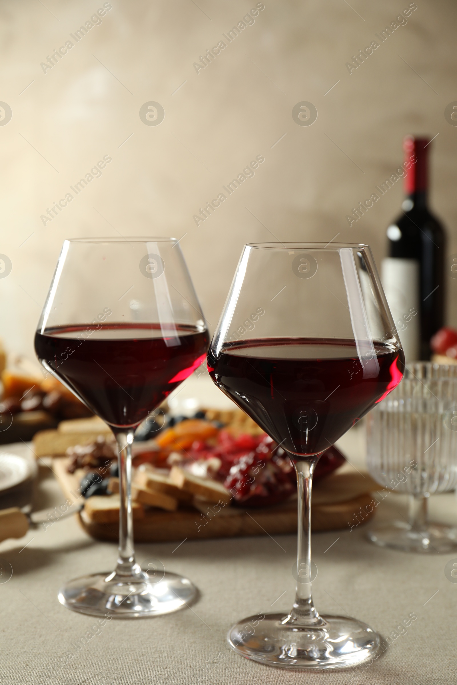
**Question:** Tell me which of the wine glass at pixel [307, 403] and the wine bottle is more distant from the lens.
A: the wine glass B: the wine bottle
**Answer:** B

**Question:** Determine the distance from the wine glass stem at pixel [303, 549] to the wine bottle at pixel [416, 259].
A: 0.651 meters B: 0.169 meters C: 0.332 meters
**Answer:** A

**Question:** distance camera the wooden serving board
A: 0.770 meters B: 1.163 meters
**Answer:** A

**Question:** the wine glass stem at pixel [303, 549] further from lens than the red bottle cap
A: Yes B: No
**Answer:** B

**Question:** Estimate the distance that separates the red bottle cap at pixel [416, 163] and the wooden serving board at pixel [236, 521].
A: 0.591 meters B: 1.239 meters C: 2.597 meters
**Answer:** A

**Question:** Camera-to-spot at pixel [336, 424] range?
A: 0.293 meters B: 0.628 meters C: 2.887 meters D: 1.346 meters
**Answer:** B

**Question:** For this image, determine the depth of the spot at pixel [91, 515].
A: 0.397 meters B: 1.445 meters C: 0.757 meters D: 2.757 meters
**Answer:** C

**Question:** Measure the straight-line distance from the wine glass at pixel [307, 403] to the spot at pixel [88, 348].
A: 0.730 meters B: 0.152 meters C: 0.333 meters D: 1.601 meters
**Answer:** B

